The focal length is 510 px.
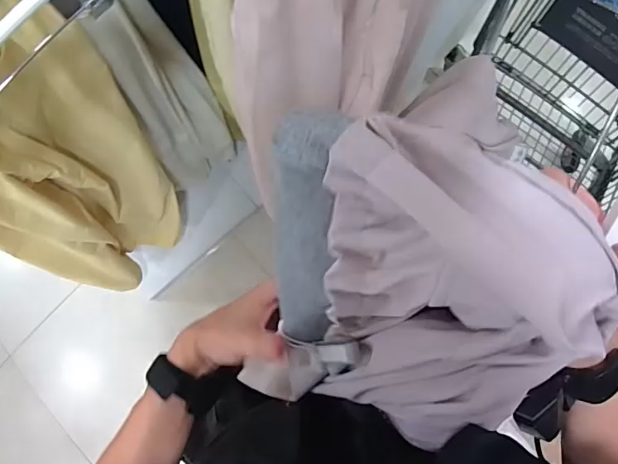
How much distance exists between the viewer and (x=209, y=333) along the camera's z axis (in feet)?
1.21

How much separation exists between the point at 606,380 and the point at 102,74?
0.64 m

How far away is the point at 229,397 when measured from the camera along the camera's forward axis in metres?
0.61

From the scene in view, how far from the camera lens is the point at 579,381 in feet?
0.99

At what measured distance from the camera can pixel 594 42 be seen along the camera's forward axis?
0.84 m

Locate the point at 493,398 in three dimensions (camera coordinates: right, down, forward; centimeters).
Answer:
(10.8, 9.7, 27.5)

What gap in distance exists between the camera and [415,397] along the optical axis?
31.6 cm

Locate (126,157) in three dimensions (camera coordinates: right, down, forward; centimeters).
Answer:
(-30.2, -12.5, 79.9)

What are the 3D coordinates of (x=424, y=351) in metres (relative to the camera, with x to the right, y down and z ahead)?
(0.068, 0.070, 0.287)

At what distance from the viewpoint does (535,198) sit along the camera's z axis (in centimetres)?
20.6

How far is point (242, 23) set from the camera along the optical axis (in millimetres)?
431

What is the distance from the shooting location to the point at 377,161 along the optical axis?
19.1 centimetres

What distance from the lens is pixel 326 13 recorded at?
474 millimetres
